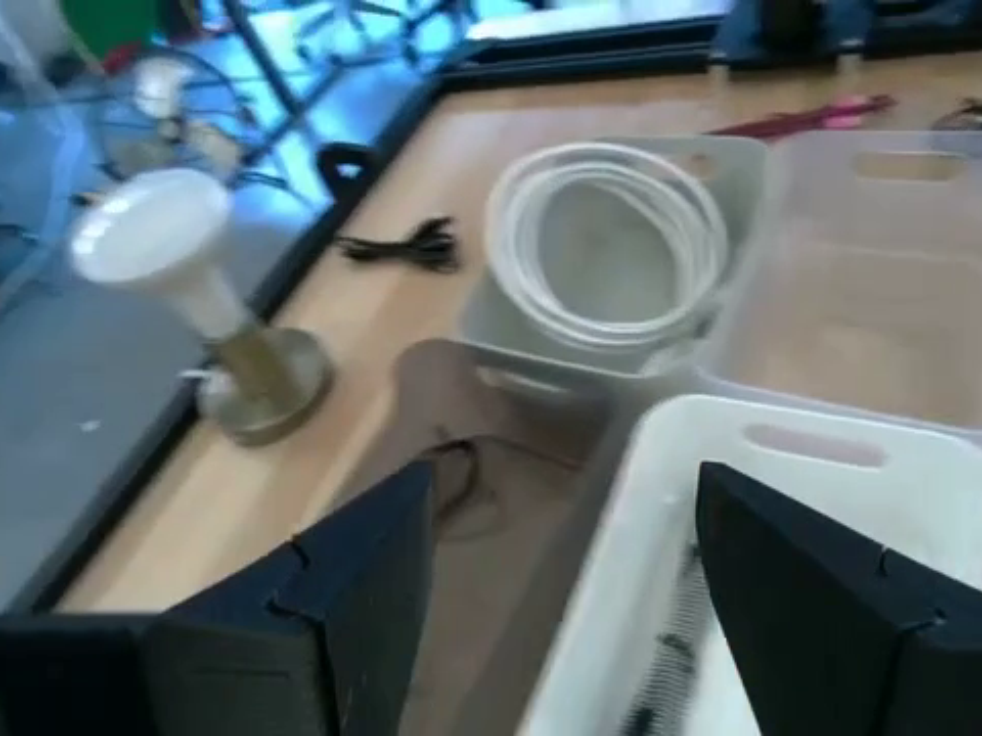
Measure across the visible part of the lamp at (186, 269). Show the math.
Actual size ~ 18.8 cm
Edge pixels: (116, 189), (311, 412)
Size in pixels = sqrt((311 - 116)**2 + (412 - 189)**2) = 296 px
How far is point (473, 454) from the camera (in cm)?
41.1
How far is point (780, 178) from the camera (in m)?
0.402
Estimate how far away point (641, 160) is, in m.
0.426
